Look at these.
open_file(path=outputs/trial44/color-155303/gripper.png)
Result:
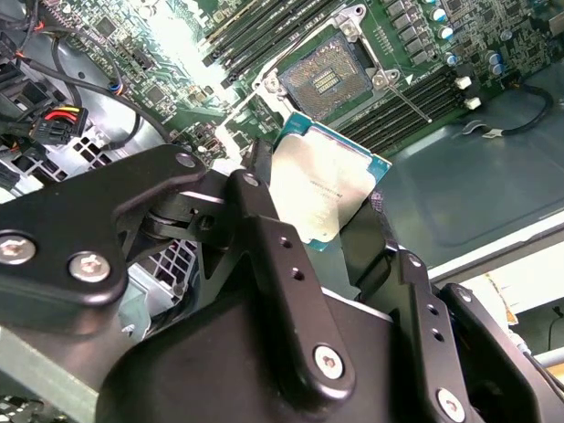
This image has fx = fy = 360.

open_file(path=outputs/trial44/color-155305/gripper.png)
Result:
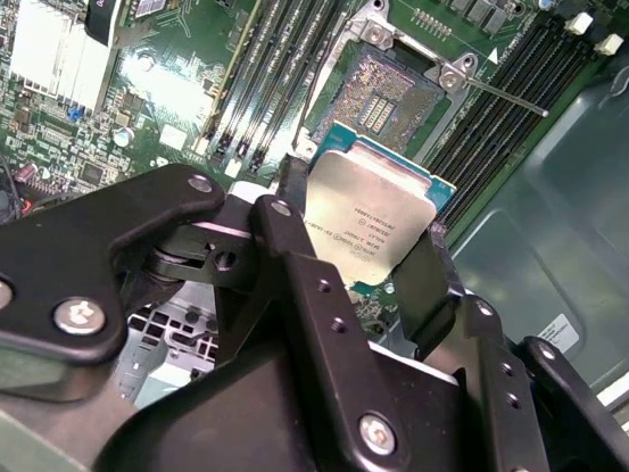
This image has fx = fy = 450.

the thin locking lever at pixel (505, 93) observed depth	24.2 cm
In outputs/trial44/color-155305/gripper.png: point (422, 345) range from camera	12.7 cm
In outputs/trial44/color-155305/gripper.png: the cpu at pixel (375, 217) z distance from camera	14.4 cm
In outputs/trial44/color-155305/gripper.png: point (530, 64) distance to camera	23.2 cm
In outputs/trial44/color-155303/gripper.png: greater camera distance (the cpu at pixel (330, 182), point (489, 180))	Point (489, 180)
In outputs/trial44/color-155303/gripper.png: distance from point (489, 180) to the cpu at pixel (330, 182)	15.3 cm
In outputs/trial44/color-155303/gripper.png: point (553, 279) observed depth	43.7 cm
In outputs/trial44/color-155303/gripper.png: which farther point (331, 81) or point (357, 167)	Point (331, 81)
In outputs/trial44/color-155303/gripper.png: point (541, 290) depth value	45.0 cm
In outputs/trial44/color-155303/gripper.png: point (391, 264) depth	12.1 cm
